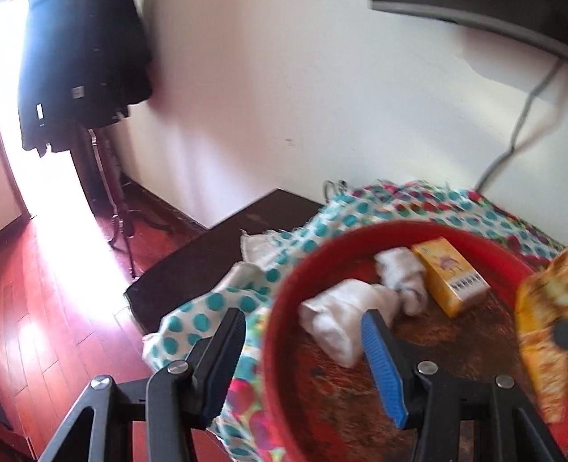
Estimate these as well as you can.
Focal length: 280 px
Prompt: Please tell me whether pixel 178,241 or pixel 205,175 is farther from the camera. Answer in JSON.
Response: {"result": "pixel 178,241"}

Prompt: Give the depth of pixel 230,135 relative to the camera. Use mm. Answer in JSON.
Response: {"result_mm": 798}

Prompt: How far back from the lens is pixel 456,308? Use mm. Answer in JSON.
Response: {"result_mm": 219}

